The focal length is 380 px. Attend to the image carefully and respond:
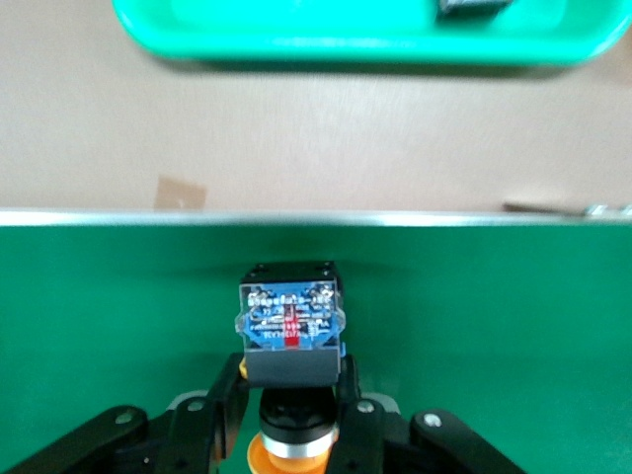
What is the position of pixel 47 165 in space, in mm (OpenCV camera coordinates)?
(-161, -44, 225)

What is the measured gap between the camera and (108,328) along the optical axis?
0.548 ft

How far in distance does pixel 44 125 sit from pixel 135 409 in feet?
0.626

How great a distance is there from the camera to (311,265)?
15.0cm

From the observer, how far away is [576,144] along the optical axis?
213 mm

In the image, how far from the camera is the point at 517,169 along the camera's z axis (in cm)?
21.7

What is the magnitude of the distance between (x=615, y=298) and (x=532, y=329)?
0.118 feet

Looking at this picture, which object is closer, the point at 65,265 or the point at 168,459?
the point at 168,459

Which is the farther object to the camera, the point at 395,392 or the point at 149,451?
the point at 395,392

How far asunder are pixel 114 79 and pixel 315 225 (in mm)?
155

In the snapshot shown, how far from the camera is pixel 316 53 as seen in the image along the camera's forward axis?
18.8 centimetres

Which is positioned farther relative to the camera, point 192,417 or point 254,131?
point 254,131

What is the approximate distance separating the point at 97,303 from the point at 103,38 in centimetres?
15.0

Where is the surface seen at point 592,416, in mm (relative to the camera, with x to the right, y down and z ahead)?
(122, 79, 168)

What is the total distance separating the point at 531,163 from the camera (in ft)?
0.708

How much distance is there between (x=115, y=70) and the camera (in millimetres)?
214

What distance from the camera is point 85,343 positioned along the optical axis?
0.169 meters
